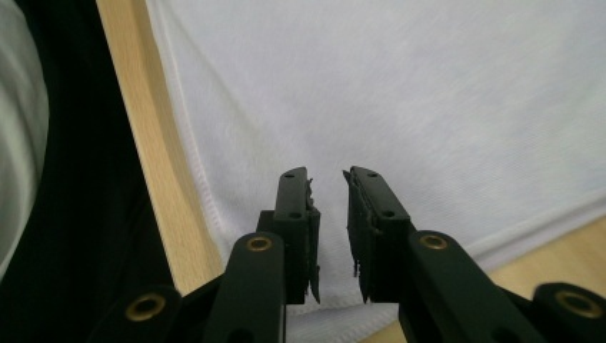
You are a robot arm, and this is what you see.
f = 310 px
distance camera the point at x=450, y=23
209 mm
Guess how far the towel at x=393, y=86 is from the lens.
186 mm
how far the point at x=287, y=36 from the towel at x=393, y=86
73 mm
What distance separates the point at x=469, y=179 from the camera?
166 mm
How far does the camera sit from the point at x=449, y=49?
200 mm
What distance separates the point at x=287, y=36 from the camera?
195 mm
